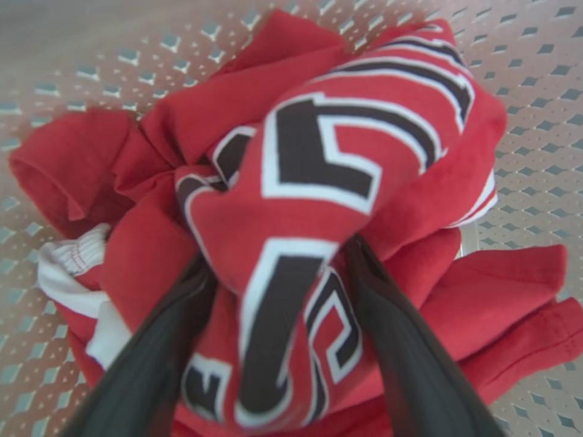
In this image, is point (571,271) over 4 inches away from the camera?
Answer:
yep
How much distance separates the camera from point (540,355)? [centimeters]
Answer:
around 12.3 centimeters
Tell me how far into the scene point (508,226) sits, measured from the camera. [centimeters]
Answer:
around 19.5 centimeters
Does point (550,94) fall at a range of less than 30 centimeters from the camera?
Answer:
yep
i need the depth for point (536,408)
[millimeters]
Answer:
around 159 millimeters
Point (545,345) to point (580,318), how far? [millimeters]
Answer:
around 22 millimeters
